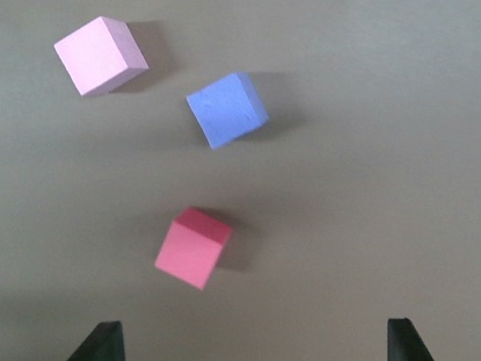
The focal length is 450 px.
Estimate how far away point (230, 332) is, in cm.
57.4
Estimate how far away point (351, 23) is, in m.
0.492
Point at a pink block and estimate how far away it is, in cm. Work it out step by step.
Position in the image: (102, 56)
Opposite edges: (68, 74), (132, 38)
Apparent span = sqrt((132 - 68)**2 + (74 - 38)**2) = 73 px
Physical span ~ 7.9 cm
Distance from the camera = focal length * physical span / apparent span = 450 * 7.9 / 73 = 48.7 cm
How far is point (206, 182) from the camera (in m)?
0.542
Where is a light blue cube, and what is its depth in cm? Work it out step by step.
Position in the image: (228, 108)
Opposite edges: (215, 81), (241, 134)
Apparent span = sqrt((241 - 215)**2 + (134 - 81)**2) = 59 px
Physical span ~ 6.0 cm
Distance from the camera = focal length * physical span / apparent span = 450 * 6.0 / 59 = 45.8 cm
